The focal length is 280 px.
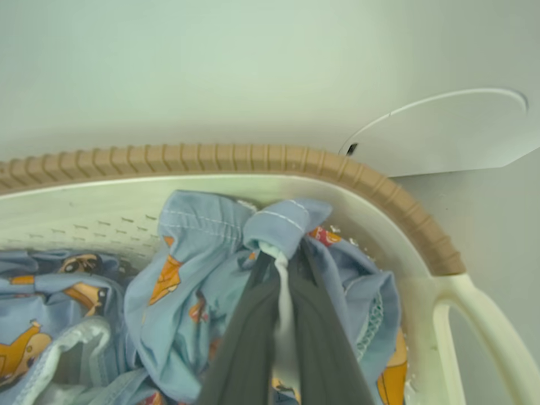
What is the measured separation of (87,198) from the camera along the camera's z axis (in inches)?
5.12

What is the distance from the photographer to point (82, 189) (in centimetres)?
12.3

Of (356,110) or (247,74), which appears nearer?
(247,74)

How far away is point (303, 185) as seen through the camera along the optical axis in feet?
0.382

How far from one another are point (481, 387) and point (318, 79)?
0.253 metres

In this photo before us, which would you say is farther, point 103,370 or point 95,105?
point 103,370

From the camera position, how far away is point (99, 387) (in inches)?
5.65

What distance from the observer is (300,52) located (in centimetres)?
9.0

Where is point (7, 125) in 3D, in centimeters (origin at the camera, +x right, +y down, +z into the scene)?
(-9.9, -2.9, 10.7)

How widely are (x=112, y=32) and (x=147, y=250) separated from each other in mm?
139

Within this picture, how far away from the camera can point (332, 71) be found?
100 millimetres

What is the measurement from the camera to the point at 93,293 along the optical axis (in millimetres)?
167

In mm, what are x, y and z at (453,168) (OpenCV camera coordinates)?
(144, -27, 206)

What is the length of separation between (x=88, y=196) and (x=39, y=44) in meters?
0.067

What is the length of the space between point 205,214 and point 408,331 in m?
0.102

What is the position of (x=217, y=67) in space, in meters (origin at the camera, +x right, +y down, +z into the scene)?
(-0.017, -0.045, 0.093)

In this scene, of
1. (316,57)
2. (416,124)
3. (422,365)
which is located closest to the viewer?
(316,57)

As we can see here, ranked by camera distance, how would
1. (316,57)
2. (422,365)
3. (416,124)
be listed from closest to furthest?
1. (316,57)
2. (422,365)
3. (416,124)

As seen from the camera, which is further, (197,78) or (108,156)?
(108,156)

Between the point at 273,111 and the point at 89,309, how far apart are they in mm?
148

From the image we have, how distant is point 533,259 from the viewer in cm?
22.1

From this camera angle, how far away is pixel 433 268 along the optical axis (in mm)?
96

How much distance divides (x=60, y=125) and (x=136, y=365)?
5.07 inches
